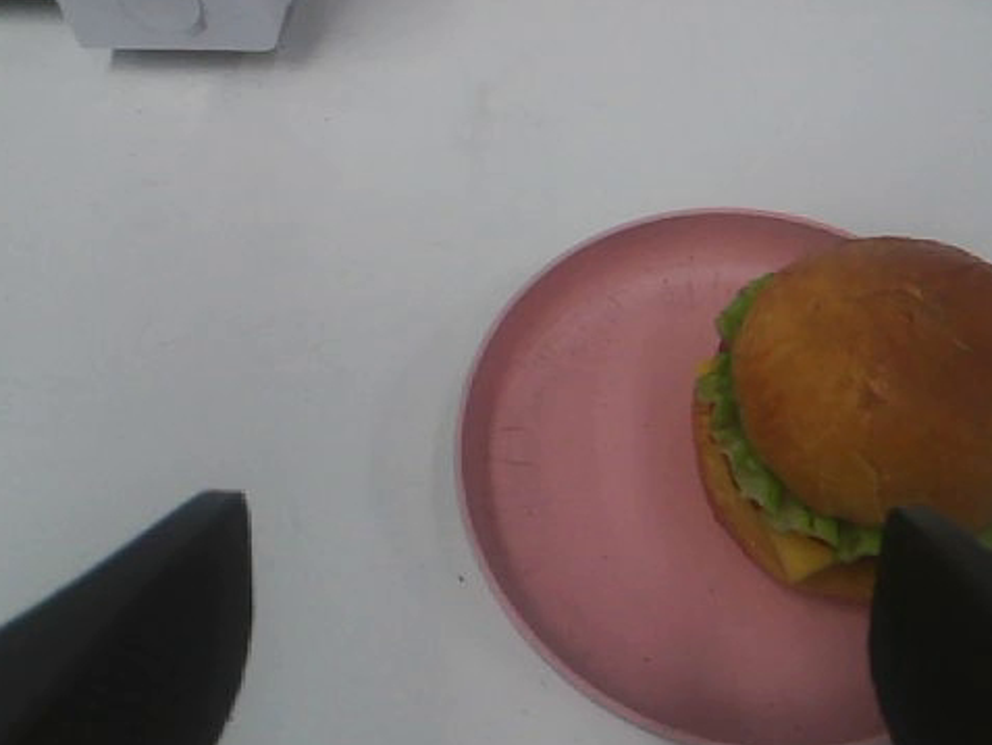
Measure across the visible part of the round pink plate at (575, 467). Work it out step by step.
Real size ≈ 19.3 cm
Opposite edges: (642, 221), (681, 738)
Apparent size = √((681 − 642)² + (738 − 221)²) = 518 px
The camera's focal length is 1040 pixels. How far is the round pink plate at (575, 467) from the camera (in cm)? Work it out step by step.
Depth = focal length × real size ÷ apparent size = 1040 × 19.3 ÷ 518 = 38.7 cm
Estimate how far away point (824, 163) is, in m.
0.474
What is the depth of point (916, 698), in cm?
10.5
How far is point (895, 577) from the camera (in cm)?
11.0
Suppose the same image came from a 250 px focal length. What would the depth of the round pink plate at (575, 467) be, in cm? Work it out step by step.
Depth = focal length × real size ÷ apparent size = 250 × 19.3 ÷ 518 = 9.3 cm
